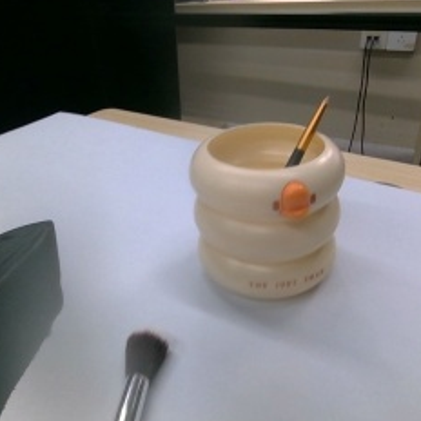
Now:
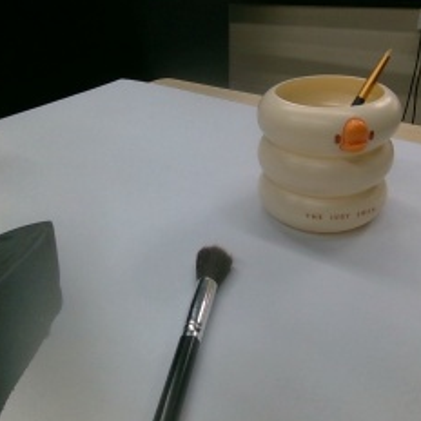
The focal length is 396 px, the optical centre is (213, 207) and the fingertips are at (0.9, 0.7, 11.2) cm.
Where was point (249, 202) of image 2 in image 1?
[190, 264]
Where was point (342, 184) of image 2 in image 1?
[285, 249]
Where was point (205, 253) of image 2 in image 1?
[136, 341]
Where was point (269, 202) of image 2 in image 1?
[210, 267]
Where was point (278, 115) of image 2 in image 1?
[212, 177]
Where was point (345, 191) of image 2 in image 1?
[290, 255]
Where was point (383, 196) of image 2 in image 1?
[332, 253]
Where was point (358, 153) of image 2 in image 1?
[300, 218]
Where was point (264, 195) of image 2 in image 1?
[204, 259]
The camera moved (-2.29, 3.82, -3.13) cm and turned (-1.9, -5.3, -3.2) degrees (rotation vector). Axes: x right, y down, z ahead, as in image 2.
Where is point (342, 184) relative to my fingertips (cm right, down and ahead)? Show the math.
Match in image 1: (285, 249)
Lens distortion: small
With the camera's turn undone = (285, 249) rotated by (1.9, 5.3, 3.2) degrees = (321, 242)
Parallax in y = 242 - 184 = 58 px
Pixels from centre = 242 - 207 = 35 px
Depth = (focal length × move down - pixels from centre × move ahead) / parallax = (396 × 3.82 - 35 × (-3.13)) / 58 = (1512.72 - (-109.55)) / 58 = 1622.27 / 58 = 28.0 cm
Right of the camera = (x - centre x) × depth / focal length = (342 - 213) × 28.0 / 396 = 9.1 cm
Down from the camera = (y - centre y) × depth / focal length = (184 - 207) × 28.0 / 396 = -1.6 cm
From the fingertips = (right, down, depth) - fingertips = (9.1, -1.6, 28.0) - (0.9, 0.7, 11.2) = (8.2, -2.3, 16.8) cm
Would the fingertips close on that exact spot? no
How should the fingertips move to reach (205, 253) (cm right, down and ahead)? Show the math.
Match in image 1: (136, 341)
Lens distortion: small
With the camera's turn undone = (136, 341) rotated by (1.9, 5.3, 3.2) degrees = (167, 321)
Parallax in y = 321 - 253 = 68 px
Pixels from centre = 321 - 207 = 114 px
Depth = (focal length × move down - pixels from centre × move ahead) / parallax = (396 × 3.82 - 114 × (-3.13)) / 68 = (1512.72 - (-356.82)) / 68 = 1869.54 / 68 = 27.5 cm
Right of the camera = (x - centre x) × depth / focal length = (205 - 213) × 27.5 / 396 = -0.6 cm
Down from the camera = (y - centre y) × depth / focal length = (253 - 207) × 27.5 / 396 = 3.2 cm
From the fingertips = (right, down, depth) - fingertips = (-0.6, 3.2, 27.5) - (0.9, 0.7, 11.2) = (-1.5, 2.5, 16.3) cm
Would the fingertips close on that exact spot? no
